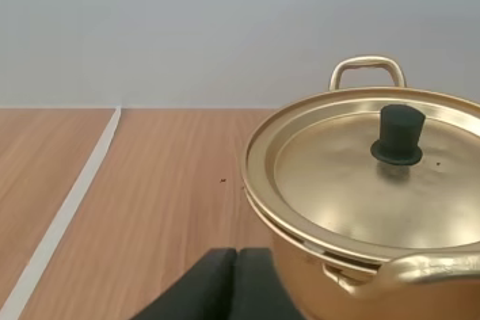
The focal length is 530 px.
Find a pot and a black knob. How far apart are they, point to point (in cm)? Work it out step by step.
Pot: at (403, 198), depth ~ 26.1 cm
Black knob: at (396, 147), depth ~ 28.0 cm
Gap across the image ~ 2.6 cm
Depth gap = 28.0 - 26.1 = 1.9 cm
Distance = sqrt(gap across the image**2 + depth gap**2) = sqrt(2.6**2 + 1.9**2) = 3.2 cm
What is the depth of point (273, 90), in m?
0.50
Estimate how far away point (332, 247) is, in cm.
23.1
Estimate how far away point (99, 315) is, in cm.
28.6
